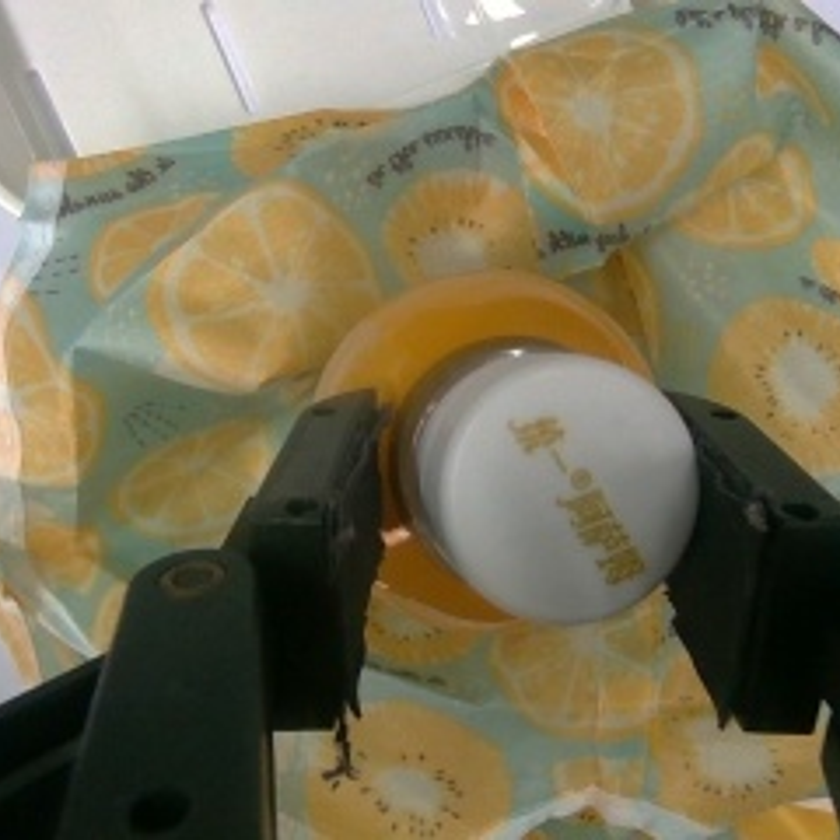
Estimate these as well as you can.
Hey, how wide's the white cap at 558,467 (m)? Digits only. 0.033
